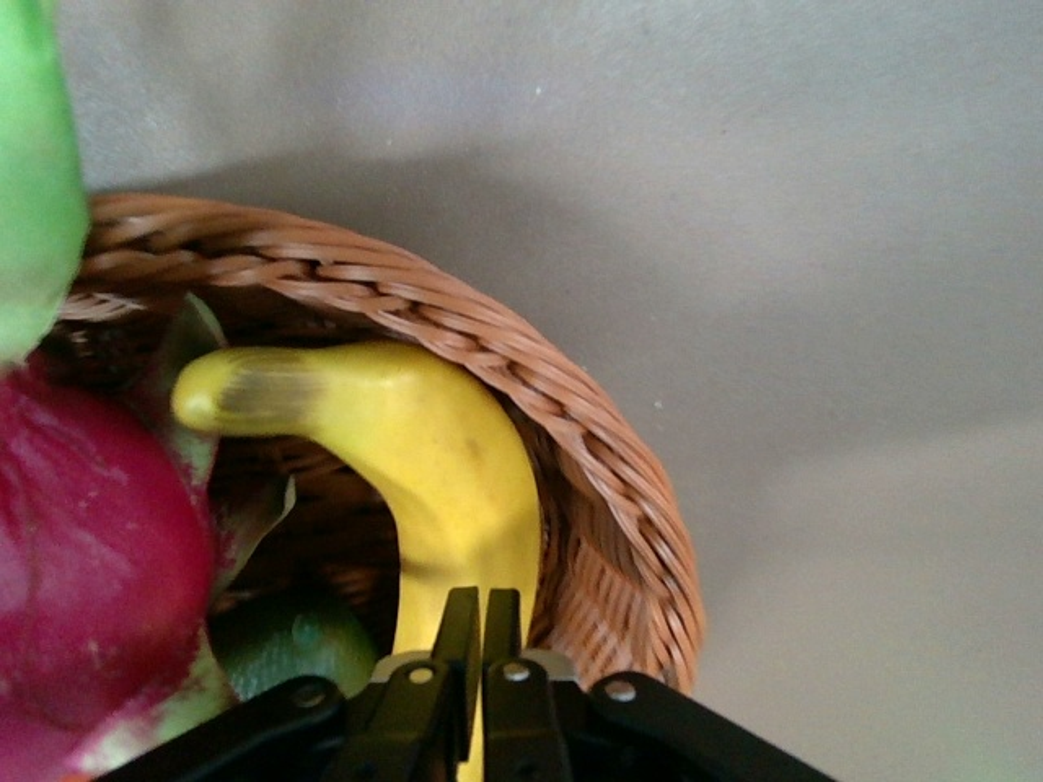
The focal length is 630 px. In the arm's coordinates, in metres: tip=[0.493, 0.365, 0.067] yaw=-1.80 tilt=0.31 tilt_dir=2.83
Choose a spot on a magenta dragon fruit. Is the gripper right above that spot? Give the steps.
Magenta dragon fruit: at (82, 554)
Spot straight below the gripper: (497, 485)
Offset right in the picture: about -0.074 m
Offset up in the picture: about 0.044 m, ignoring height (the point only appears below the landing spot because of the viewpoint)
Picture right, in the arm's axes = (cos(yaw), sin(yaw)) = (cos(-1.80), sin(-1.80)) = (-0.227, -0.974)
Picture up, in the arm's axes = (-sin(yaw), cos(yaw)) = (0.974, -0.227)
Move = offset right * picture right + offset up * picture up = -0.074 * (-0.227, -0.974) + 0.044 * (0.974, -0.227) = (0.060, 0.062) m
Target = tip + move = (0.493, 0.365) + (0.060, 0.062) = (0.553, 0.427) m
Distance to move = sqrt(0.060^2 + 0.062^2) = 0.086 m
Lined up (within 0.02 m)? 0.086 >= 0.02, so no
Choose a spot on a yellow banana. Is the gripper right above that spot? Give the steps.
Yellow banana: at (431, 456)
Spot straight below the gripper: (497, 485)
Offset right in the picture: about -0.009 m
Offset up in the picture: about 0.049 m
Picture right, in the arm's axes = (cos(yaw), sin(yaw)) = (cos(-1.80), sin(-1.80)) = (-0.227, -0.974)
Picture up, in the arm's axes = (-sin(yaw), cos(yaw)) = (0.974, -0.227)
Move = offset right * picture right + offset up * picture up = -0.009 * (-0.227, -0.974) + 0.049 * (0.974, -0.227) = (0.050, -0.002) m
Target = tip + move = (0.493, 0.365) + (0.050, -0.002) = (0.543, 0.363) m
Distance to move = sqrt(0.050^2 + (-0.002)^2) = 0.050 m
Lined up (within 0.02 m)? 0.050 >= 0.02, so no
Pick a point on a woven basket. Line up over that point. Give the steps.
Woven basket: at (605, 473)
Spot straight below the gripper: (497, 485)
Offset right in the picture: about 0.030 m
Offset up in the picture: about 0.046 m
Picture right, in the arm's axes = (cos(yaw), sin(yaw)) = (cos(-1.80), sin(-1.80)) = (-0.227, -0.974)
Picture up, in the arm's axes = (-sin(yaw), cos(yaw)) = (0.974, -0.227)
Move = offset right * picture right + offset up * picture up = 0.030 * (-0.227, -0.974) + 0.046 * (0.974, -0.227) = (0.038, -0.040) m
Target = tip + move = (0.493, 0.365) + (0.038, -0.040) = (0.531, 0.325) m
Distance to move = sqrt(0.038^2 + (-0.040)^2) = 0.055 m
Lined up before moving (within 0.02 m)? 0.055 >= 0.02, so no
